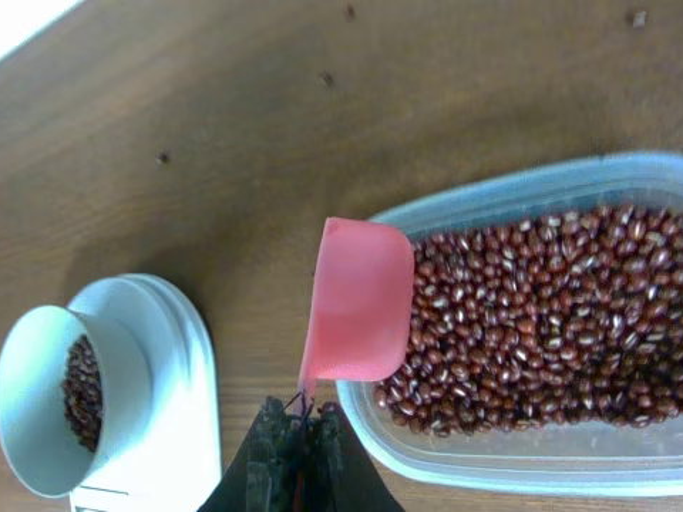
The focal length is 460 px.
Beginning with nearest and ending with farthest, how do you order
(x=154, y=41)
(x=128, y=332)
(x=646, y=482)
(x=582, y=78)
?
(x=646, y=482) → (x=582, y=78) → (x=128, y=332) → (x=154, y=41)

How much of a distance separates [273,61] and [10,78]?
14.59 inches

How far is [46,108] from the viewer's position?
0.46 metres

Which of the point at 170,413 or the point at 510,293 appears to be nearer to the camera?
the point at 510,293

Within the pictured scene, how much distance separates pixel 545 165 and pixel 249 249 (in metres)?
0.20

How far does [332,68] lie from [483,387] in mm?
224

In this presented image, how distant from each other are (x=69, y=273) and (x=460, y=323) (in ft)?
1.22

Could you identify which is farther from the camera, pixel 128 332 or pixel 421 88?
pixel 128 332

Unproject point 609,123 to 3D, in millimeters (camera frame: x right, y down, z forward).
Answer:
(135, -67, 241)

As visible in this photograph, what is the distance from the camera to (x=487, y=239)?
0.21 metres

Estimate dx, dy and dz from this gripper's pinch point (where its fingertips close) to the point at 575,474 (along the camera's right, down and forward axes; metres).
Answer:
(0.090, 0.043, 0.074)

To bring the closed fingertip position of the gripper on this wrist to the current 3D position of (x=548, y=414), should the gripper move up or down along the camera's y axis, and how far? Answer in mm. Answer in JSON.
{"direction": "down", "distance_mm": 36}

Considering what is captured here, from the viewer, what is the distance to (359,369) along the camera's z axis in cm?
11.2

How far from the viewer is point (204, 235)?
350 millimetres

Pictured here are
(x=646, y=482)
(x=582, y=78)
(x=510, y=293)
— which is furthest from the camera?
(x=582, y=78)

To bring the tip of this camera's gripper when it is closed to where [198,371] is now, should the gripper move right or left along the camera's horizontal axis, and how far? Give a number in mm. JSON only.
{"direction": "left", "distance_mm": 91}

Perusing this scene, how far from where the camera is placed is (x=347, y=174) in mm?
302

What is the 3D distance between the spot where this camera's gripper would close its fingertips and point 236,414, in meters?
0.25

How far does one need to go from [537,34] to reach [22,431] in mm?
416

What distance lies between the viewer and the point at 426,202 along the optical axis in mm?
201

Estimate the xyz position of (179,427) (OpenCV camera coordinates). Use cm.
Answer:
(-10.9, 11.6, 30.4)

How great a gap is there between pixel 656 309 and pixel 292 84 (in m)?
0.26

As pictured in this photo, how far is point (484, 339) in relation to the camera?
0.21 metres

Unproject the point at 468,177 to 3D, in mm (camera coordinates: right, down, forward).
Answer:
(72, -45, 268)

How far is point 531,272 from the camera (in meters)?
0.21

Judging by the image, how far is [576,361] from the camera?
8.18 inches

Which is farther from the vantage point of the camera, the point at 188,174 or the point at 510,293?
the point at 188,174
